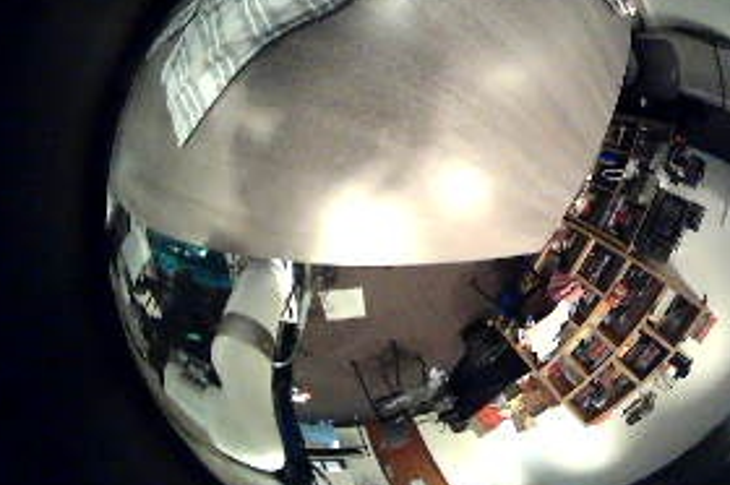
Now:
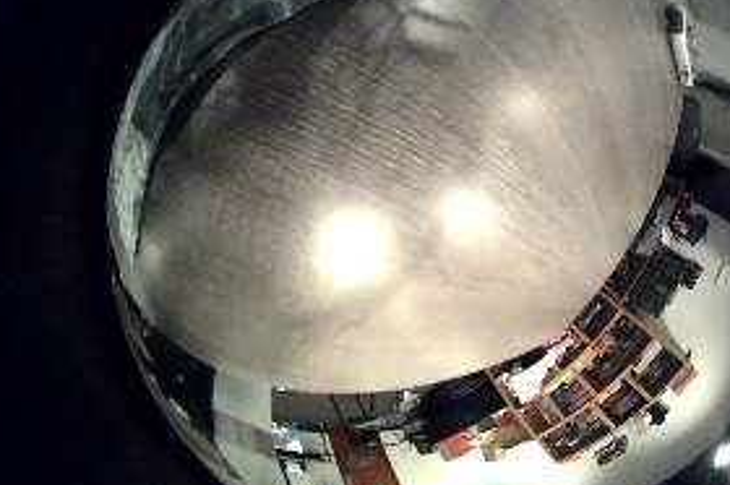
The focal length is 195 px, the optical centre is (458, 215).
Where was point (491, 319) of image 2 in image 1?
[441, 183]
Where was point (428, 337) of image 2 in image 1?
[393, 189]
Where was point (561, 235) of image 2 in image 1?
[479, 115]
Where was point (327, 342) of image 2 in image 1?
[325, 185]
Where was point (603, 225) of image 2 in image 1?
[530, 118]
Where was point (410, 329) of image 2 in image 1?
[378, 176]
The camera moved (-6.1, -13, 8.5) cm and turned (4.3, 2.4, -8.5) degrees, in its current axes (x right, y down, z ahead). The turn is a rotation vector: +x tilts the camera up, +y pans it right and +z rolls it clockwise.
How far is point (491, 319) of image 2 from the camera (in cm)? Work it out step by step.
Match in image 1: (441, 183)
Lens distortion: too large to triangulate
Depth by eye ≈ 17.8 cm
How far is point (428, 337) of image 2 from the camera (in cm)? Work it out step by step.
Match in image 1: (393, 189)
Lens distortion: too large to triangulate
Depth by eye ≈ 14.6 cm
